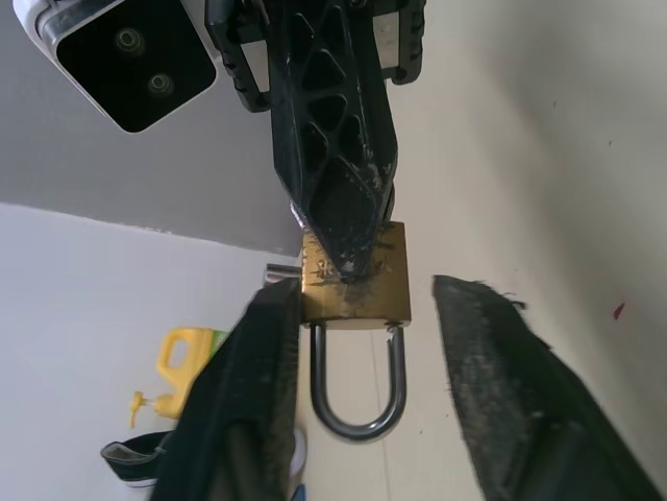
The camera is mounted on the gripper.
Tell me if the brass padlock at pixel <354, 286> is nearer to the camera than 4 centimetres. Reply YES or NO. NO
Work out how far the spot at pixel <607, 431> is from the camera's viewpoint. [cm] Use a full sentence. The distance between the lens and the spot at pixel <607, 431> is 6.1 centimetres.
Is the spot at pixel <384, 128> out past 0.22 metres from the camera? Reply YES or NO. NO
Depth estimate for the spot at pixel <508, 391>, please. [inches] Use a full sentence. The spot at pixel <508, 391> lies at roughly 2.6 inches from the camera.
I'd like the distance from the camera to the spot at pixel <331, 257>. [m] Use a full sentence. The spot at pixel <331, 257> sits 0.097 metres from the camera.
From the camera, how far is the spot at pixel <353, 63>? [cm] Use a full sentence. From where the picture was taken, the spot at pixel <353, 63> is about 9.5 centimetres away.
